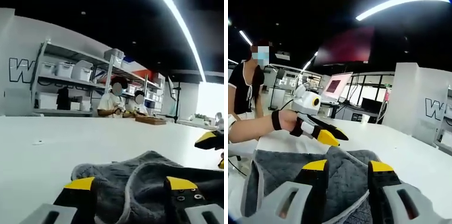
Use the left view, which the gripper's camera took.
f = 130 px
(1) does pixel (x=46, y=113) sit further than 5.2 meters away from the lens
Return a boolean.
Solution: false
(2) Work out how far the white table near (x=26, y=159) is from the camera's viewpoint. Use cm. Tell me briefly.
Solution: The white table near (x=26, y=159) appears at a camera distance of 23.8 centimeters.
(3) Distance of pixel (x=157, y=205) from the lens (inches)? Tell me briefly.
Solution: Relative to the camera, pixel (x=157, y=205) sits at a depth of 4.7 inches.
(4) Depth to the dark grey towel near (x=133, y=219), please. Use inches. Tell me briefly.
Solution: The distance from the camera to the dark grey towel near (x=133, y=219) is 3.4 inches.
